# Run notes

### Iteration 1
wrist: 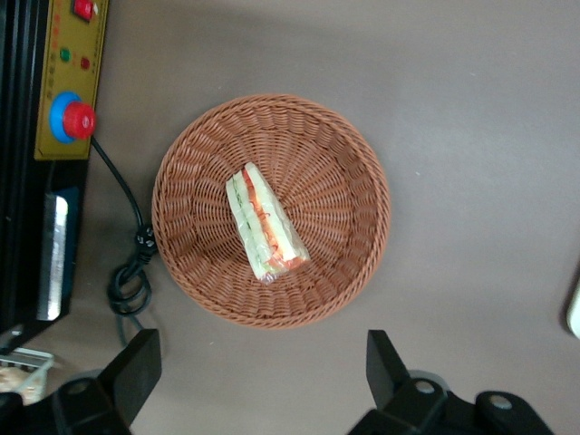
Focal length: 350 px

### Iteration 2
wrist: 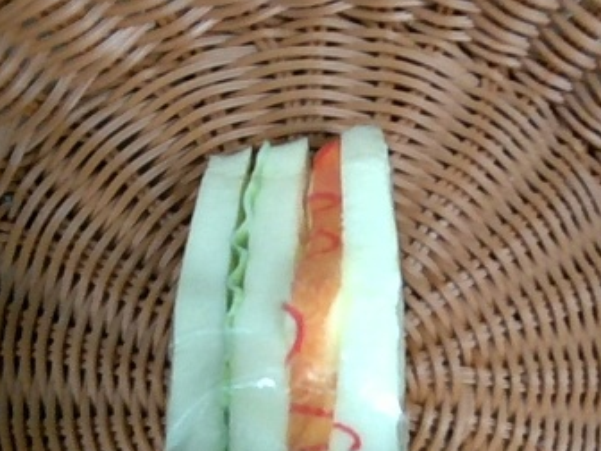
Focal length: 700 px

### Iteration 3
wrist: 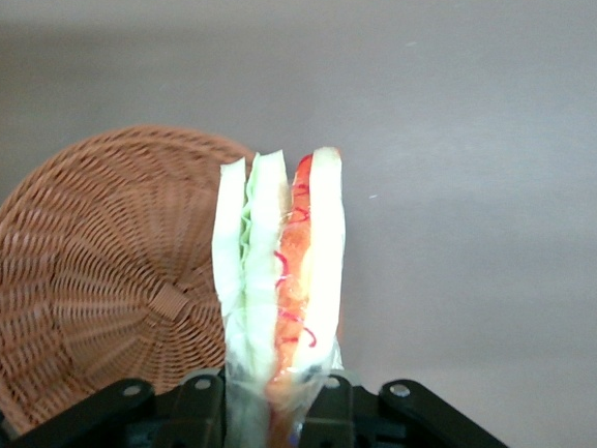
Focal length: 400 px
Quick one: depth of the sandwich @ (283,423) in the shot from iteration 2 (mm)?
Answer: 144 mm
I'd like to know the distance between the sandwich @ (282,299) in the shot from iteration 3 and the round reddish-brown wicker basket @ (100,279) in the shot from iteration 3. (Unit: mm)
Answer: 285 mm
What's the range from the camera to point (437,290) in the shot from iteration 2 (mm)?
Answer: 207 mm
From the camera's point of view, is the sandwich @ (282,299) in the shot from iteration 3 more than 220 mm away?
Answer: no
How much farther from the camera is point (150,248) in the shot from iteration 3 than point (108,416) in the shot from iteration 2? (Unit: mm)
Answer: 149 mm
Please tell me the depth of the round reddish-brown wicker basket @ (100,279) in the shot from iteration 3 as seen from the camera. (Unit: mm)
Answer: 358 mm
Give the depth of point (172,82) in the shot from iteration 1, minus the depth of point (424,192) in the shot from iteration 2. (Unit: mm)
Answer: 248 mm
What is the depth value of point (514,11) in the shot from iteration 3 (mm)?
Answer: 354 mm
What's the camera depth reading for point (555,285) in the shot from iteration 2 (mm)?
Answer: 207 mm
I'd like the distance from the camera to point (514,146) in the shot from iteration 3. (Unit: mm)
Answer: 361 mm
